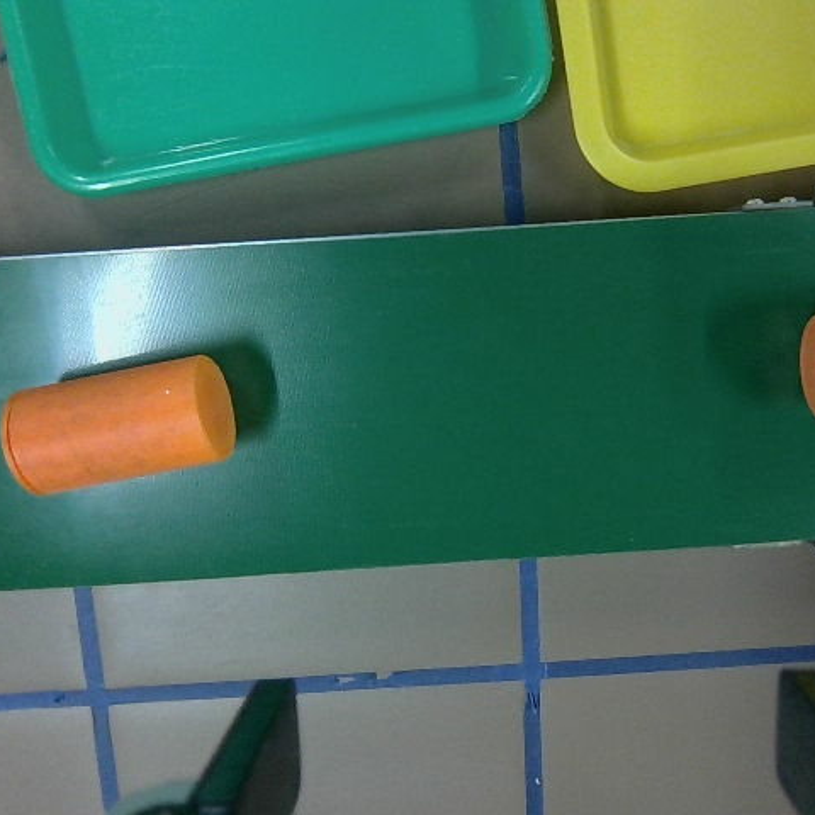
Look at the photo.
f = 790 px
Input: To fix the centring error on the shallow yellow plastic tray seen at (x=695, y=92), should the camera be rotated left or right?
A: right B: left
Output: A
Input: If the orange cylinder seen at (x=148, y=420) were nudged toward the picture's centre line, which way would it travel, left or right?
A: left B: right
Output: B
Input: Moving the shallow yellow plastic tray seen at (x=695, y=92) away from the photo's centre by pushing: which side is the pusher on, left or right?
A: left B: right
Output: A
